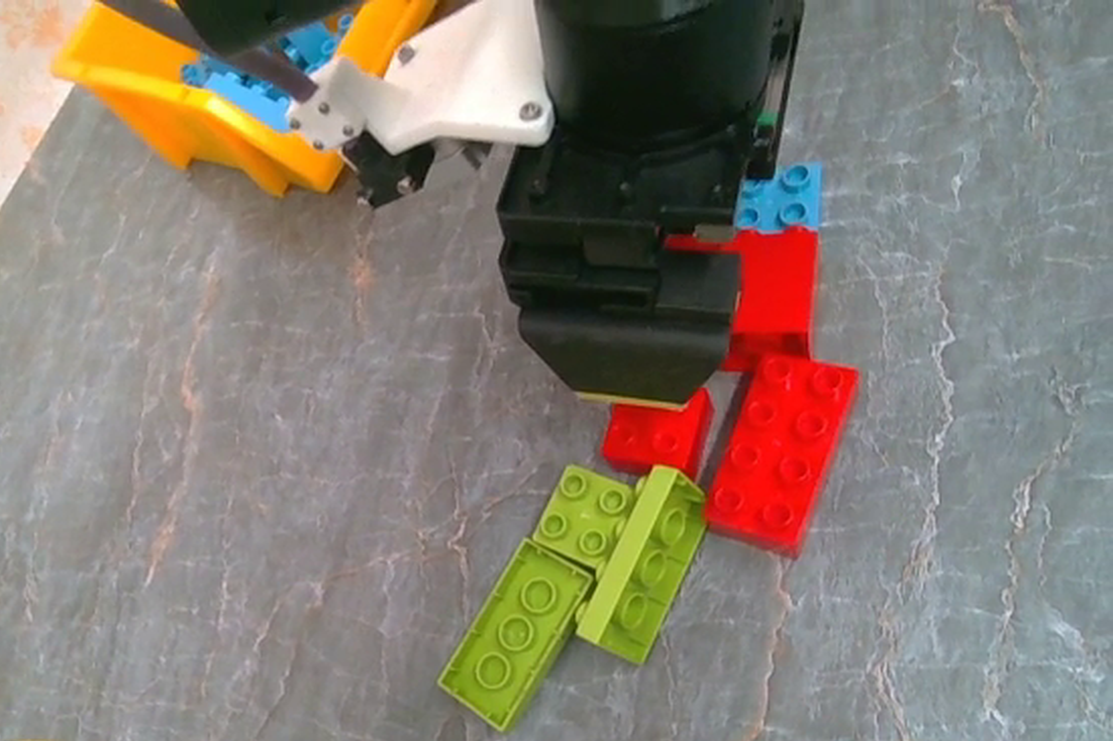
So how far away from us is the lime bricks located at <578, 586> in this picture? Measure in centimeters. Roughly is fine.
Looks like 29 centimeters.
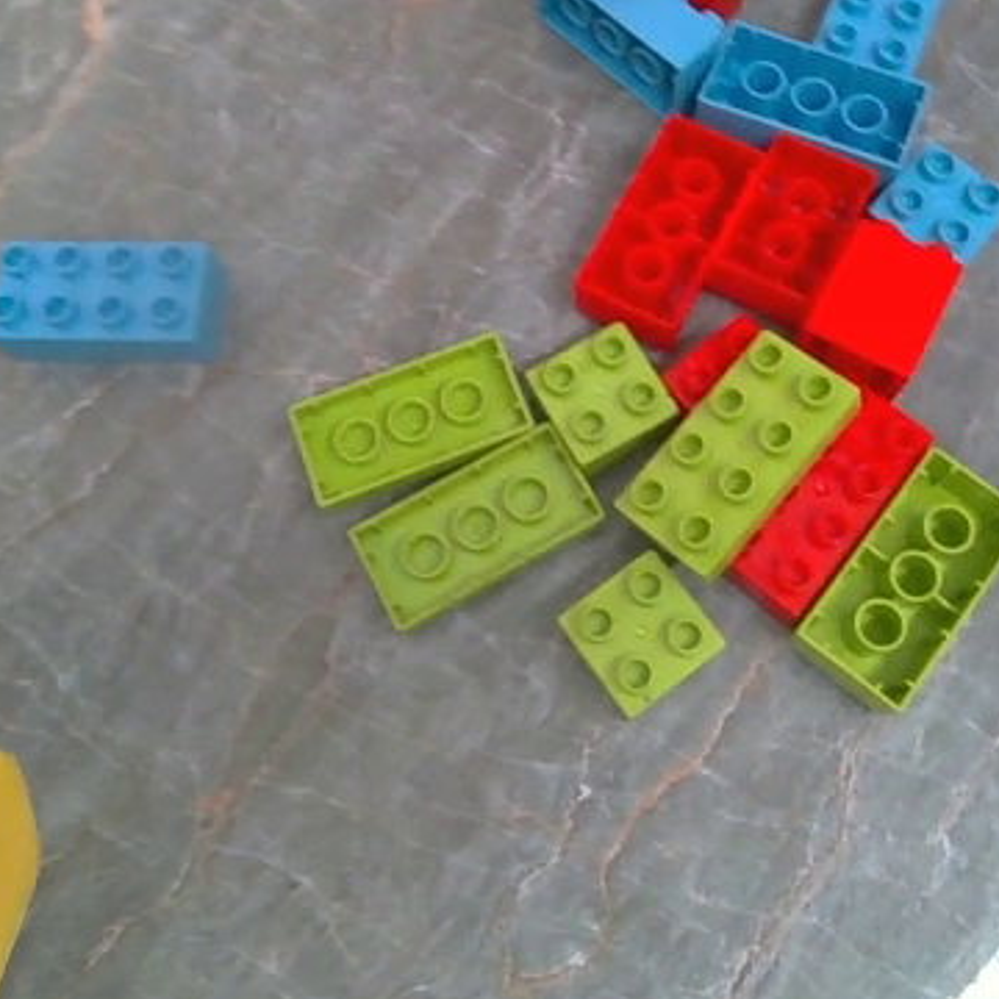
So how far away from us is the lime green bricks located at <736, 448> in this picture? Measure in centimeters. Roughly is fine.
Looks like 28 centimeters.
